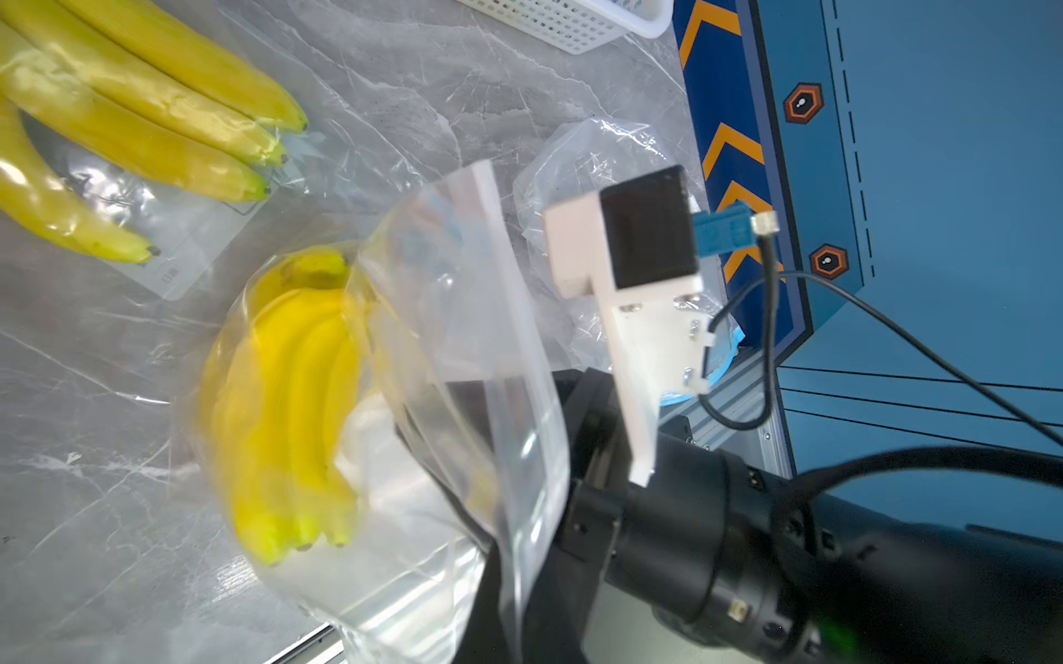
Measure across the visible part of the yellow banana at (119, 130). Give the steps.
Physical size ≈ 3.3 cm
Endpoints: (104, 157), (131, 112)
Size in the image = √((131 − 104)² + (157 − 112)²) = 52 px
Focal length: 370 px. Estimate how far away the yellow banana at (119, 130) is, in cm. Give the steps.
Distance from the camera = focal length × physical size ÷ size in the image = 370 × 3.3 ÷ 52 = 23.5 cm
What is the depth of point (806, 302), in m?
0.544
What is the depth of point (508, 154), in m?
0.398
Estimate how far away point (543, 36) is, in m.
0.400
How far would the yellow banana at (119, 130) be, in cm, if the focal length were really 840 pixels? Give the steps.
Distance from the camera = focal length × physical size ÷ size in the image = 840 × 3.3 ÷ 52 = 53.3 cm
